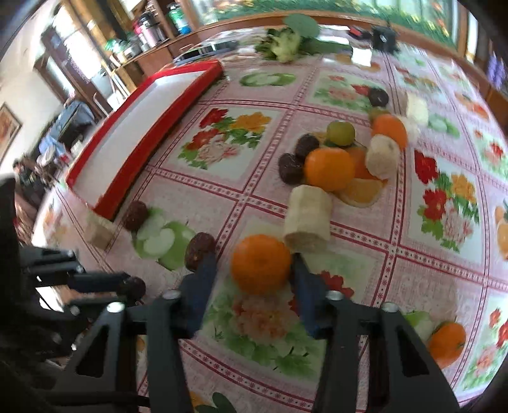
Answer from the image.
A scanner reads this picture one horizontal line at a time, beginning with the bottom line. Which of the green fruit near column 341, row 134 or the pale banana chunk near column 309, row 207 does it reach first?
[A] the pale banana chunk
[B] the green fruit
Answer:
[A]
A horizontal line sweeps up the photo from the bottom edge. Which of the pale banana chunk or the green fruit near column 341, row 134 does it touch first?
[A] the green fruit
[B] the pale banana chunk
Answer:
[B]
